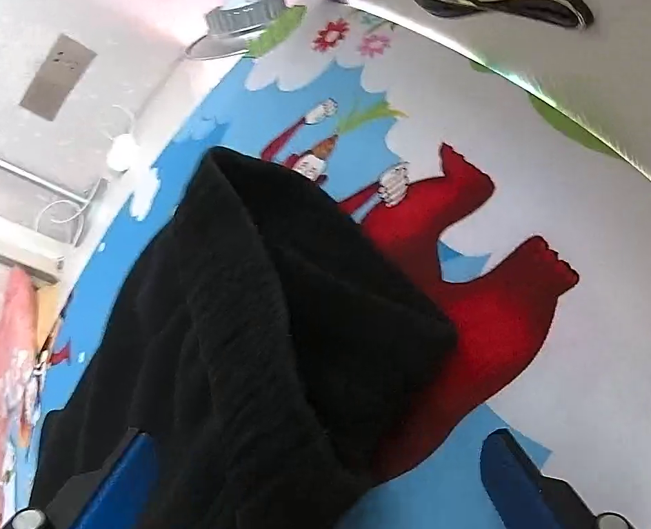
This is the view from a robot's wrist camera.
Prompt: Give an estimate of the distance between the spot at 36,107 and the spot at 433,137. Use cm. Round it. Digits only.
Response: 84

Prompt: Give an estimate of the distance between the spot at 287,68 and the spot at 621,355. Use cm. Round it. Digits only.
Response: 32

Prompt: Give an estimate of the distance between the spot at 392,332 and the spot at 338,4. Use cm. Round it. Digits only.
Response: 32

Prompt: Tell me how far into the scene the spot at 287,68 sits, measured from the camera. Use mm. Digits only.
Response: 334

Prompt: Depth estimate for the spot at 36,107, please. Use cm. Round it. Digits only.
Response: 68

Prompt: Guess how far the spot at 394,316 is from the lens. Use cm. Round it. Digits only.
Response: 16

